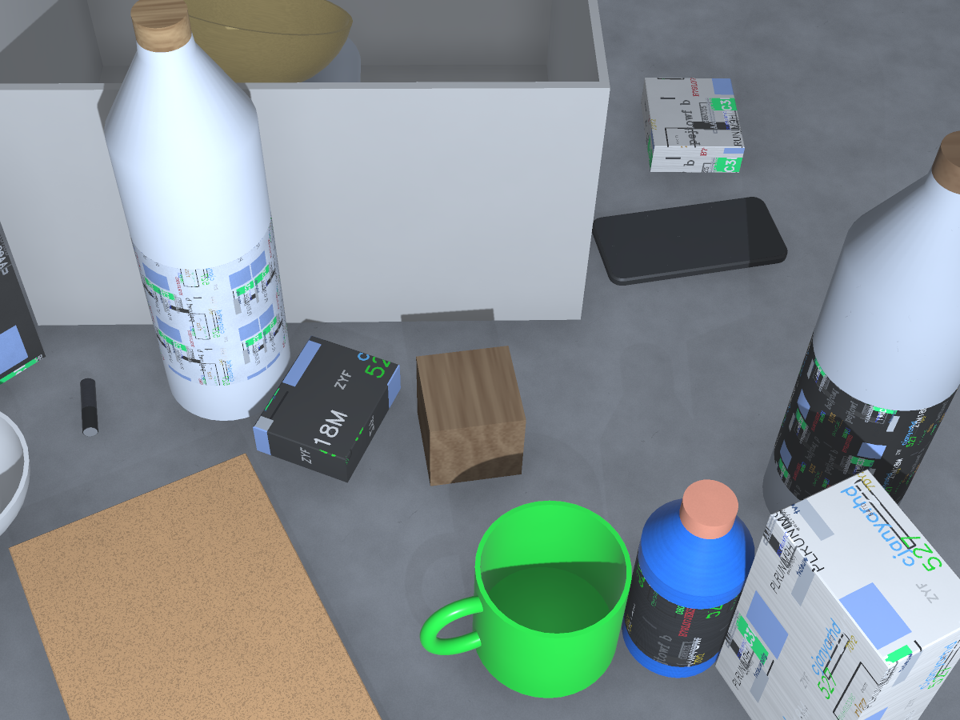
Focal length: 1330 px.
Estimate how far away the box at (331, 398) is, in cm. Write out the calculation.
Physical size ≈ 9.1 cm
Opposite edges: (295, 463), (358, 351)
Size in the image = sqrt((358 - 295)^2 + (463 - 351)^2) = 129 px
Depth = focal length * physical size / size in the image = 1330 * 9.1 / 129 = 93.8 cm
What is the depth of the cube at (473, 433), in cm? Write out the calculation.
Physical size ≈ 8.8 cm
Opposite edges: (463, 351), (480, 479)
Size in the image = sqrt((480 - 463)^2 + (479 - 351)^2) = 129 px
Depth = focal length * physical size / size in the image = 1330 * 8.8 / 129 = 90.7 cm
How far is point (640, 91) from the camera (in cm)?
115.5
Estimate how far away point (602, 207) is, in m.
1.064
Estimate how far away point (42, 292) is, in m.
0.946
